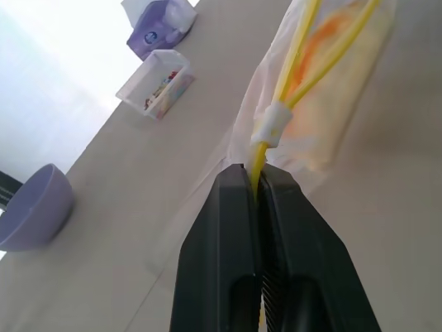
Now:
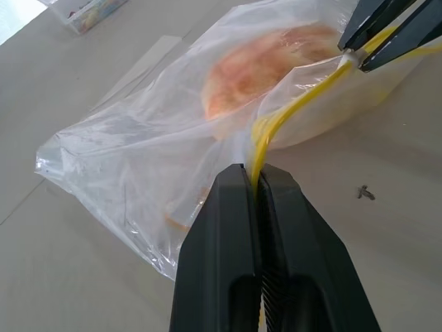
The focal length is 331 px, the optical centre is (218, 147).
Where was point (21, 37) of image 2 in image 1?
[108, 130]
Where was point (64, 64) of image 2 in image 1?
[150, 152]
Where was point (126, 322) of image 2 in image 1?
out of view
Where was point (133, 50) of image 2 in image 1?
[211, 132]
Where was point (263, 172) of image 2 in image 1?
on the gripper
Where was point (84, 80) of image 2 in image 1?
[172, 168]
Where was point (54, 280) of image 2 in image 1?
out of view
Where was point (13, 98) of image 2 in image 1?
[112, 192]
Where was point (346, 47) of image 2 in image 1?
moved
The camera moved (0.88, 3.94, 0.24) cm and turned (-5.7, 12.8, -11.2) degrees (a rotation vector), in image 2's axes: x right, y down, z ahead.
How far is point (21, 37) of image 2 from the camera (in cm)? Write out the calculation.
Match in image 1: (108, 130)
Lens distortion: small
Corrected for the turn = (108, 130) rotated by (5.7, -12.8, 11.2) degrees = (26, 62)
Disparity in y = 62 - 37 = 25 px
Pixels from centre = 62 - 147 = -85 px
Depth = (focal length * move down - pixels from centre * move ahead) / disparity = (331 * 3.94 - (-85) * 0.24) / 25 = (1304.14 - (-20.4)) / 25 = 1324.54 / 25 = 53.0 cm
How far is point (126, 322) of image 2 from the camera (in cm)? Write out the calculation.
Match in image 1: out of view, so can't triangulate
Estimated depth: about 15.6 cm
